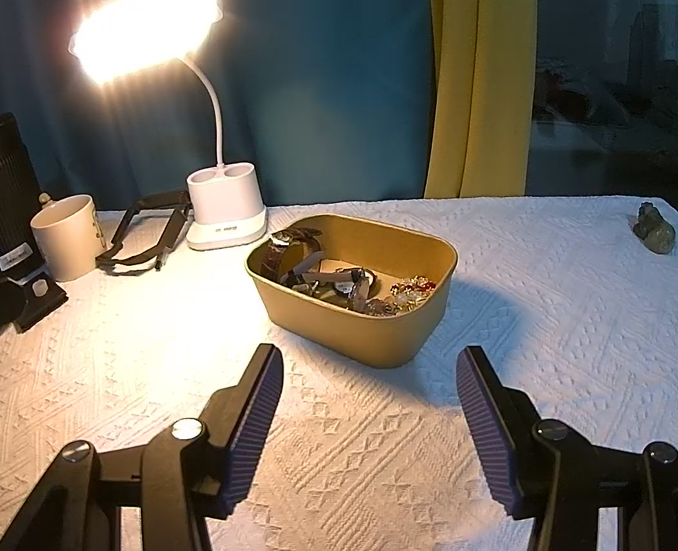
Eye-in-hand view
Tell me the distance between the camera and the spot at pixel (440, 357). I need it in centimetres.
29.3 cm.
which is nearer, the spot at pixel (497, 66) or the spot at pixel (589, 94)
The spot at pixel (497, 66).
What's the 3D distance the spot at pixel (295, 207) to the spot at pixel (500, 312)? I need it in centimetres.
33.0 cm.
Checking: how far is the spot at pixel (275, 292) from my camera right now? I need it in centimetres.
30.8 cm.
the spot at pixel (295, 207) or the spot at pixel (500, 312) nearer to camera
The spot at pixel (500, 312).
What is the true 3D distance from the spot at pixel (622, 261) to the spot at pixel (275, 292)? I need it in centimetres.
35.7 cm.
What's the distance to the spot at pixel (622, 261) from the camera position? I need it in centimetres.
34.9 cm.
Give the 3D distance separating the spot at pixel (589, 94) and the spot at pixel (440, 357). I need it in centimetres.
63.3 cm.
